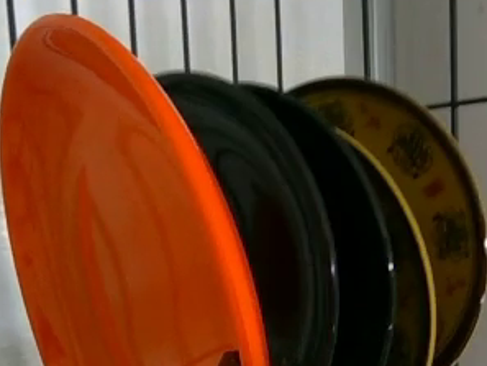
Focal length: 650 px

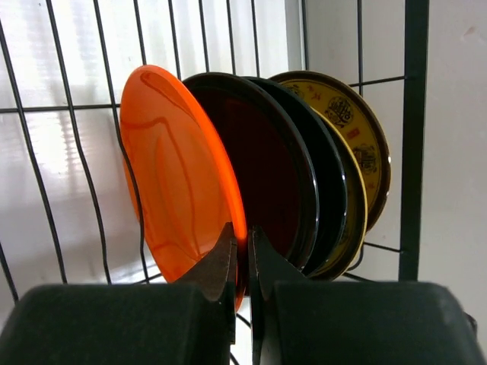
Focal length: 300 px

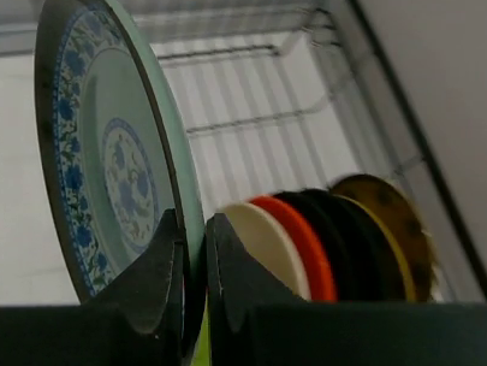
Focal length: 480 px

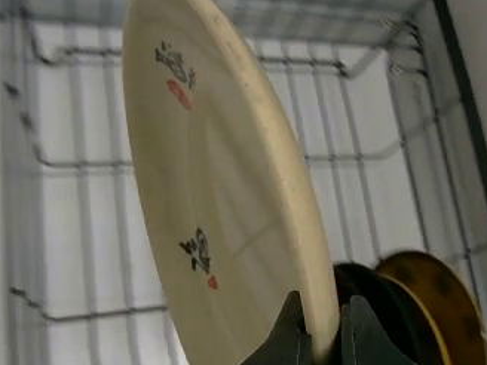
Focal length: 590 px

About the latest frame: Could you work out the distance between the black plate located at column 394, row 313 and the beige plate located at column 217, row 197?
203 mm
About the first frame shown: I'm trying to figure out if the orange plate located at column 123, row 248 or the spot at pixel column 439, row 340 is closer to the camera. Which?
The orange plate located at column 123, row 248
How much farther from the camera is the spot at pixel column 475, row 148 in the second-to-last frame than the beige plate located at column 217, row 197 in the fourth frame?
326 mm
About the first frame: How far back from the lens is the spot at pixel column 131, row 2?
310 mm
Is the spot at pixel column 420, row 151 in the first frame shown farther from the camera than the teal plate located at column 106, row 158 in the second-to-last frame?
Yes
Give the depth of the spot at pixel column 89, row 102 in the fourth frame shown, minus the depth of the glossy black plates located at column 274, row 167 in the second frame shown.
337 mm
